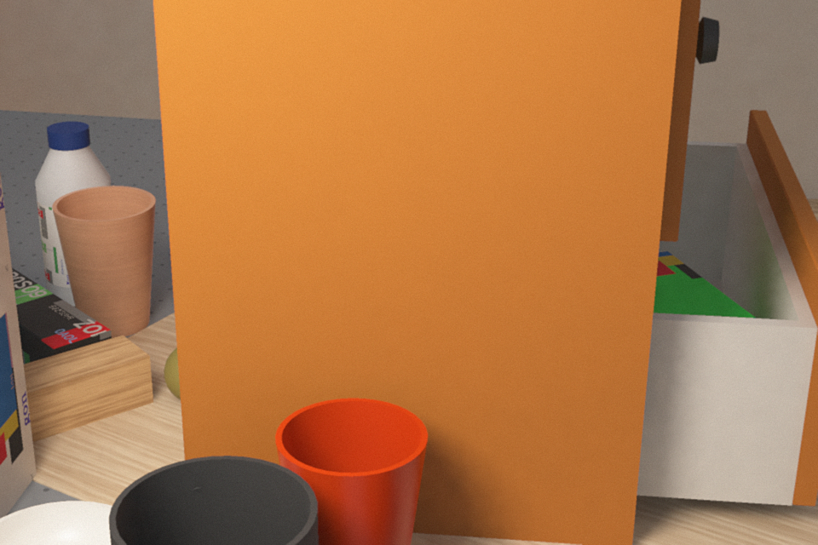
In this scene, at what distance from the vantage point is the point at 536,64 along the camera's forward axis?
627 mm

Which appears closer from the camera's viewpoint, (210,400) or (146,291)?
(210,400)

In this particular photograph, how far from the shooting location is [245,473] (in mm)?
632

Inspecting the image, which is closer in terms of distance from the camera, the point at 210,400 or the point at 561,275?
the point at 561,275

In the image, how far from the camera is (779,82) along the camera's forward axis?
3.682m

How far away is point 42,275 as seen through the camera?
3.468 feet

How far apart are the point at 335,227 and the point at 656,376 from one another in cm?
19.1

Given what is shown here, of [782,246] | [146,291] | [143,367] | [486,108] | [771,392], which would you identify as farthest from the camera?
[146,291]

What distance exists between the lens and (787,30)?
142.70 inches

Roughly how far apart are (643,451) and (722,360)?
0.226ft

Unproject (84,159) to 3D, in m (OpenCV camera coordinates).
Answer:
(-0.235, -0.082, 0.976)

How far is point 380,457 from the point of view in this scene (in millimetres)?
696

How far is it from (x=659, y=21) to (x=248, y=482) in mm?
286

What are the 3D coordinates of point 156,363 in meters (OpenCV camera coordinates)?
(-0.173, 0.062, 0.921)

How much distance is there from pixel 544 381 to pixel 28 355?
376 mm

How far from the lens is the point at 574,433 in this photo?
0.703 m

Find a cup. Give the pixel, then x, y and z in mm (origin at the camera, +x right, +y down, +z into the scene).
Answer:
(109, 254), at (-206, -13, 924)

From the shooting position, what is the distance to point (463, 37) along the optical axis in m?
0.626
